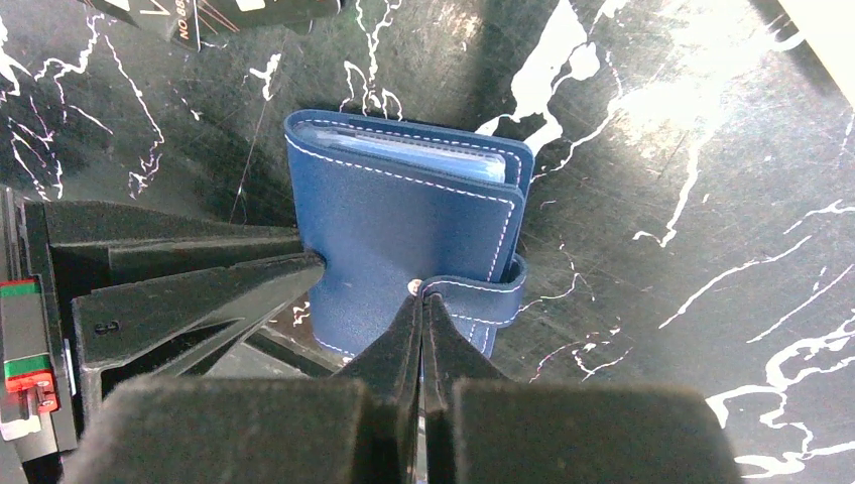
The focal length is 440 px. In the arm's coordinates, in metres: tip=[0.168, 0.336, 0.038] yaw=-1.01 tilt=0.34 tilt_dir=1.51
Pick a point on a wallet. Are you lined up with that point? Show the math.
Wallet: pixel (410, 191)
Going straight down, the gripper lands at: (429, 286)
Offset right in the image ≈ -0.006 m
Offset up in the image ≈ 0.038 m
Image right, in the arm's axes = (cos(yaw), sin(yaw)) = (cos(-1.01), sin(-1.01)) = (0.532, -0.847)
Image up, in the arm's axes = (-sin(yaw), cos(yaw)) = (0.847, 0.532)
Move = offset right × image right + offset up × image up = -0.006 × (0.532, -0.847) + 0.038 × (0.847, 0.532) = (0.029, 0.025) m
New position = tip + move = (0.168, 0.336) + (0.029, 0.025) = (0.197, 0.361) m
Distance to move = √(0.029² + 0.025²) = 0.038 m
Lined up (within 0.02 m)? 0.038 ≥ 0.02, so no
